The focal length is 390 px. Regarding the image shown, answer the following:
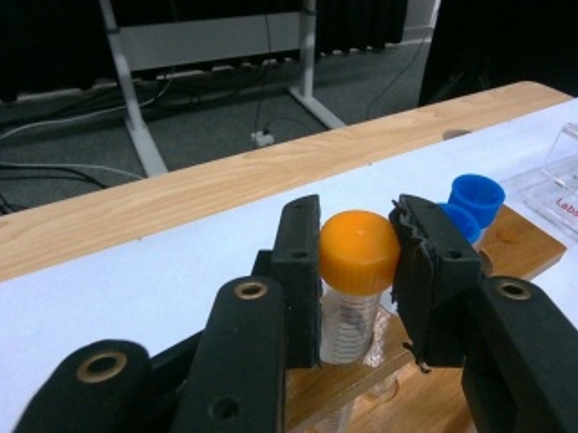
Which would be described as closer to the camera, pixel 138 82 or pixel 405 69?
pixel 138 82

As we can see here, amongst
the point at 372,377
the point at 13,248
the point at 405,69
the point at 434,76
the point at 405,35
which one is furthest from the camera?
the point at 405,35

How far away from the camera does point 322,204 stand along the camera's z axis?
1.011 feet

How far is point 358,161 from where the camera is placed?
39.3 centimetres

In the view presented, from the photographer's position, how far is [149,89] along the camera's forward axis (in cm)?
184.2

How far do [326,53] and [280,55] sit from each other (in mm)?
293

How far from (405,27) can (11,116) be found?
220.2 cm

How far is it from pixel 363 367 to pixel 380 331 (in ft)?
0.044

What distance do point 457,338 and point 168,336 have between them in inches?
7.14

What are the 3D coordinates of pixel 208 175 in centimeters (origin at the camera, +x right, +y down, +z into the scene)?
(-7.3, -3.8, 37.1)

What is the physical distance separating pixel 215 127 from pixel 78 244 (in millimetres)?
1418

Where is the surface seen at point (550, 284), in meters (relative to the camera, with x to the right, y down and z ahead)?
(0.174, 0.045, 0.246)

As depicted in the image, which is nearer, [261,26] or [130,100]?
[130,100]

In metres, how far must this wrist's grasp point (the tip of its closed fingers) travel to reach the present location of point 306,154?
0.297

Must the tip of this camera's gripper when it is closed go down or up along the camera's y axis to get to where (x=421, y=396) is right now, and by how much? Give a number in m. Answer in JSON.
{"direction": "down", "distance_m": 0.076}

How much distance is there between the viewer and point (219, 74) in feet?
6.750

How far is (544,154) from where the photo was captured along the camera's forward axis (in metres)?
0.374

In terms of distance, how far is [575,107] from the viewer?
0.460 metres

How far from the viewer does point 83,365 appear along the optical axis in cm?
5.8

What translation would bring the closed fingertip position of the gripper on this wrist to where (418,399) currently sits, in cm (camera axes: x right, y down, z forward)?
(4.1, 7.7, 6.4)

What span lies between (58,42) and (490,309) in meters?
2.082

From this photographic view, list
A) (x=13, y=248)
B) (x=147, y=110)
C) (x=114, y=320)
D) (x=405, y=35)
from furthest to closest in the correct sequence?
(x=405, y=35) → (x=147, y=110) → (x=13, y=248) → (x=114, y=320)

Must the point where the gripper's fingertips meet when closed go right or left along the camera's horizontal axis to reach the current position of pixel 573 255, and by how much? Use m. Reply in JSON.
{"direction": "right", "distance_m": 0.188}

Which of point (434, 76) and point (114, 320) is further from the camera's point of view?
point (434, 76)

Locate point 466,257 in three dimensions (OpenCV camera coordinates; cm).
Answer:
(3.2, 0.7, 6.9)

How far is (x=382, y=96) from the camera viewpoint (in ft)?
6.280

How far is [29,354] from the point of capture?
0.213 m
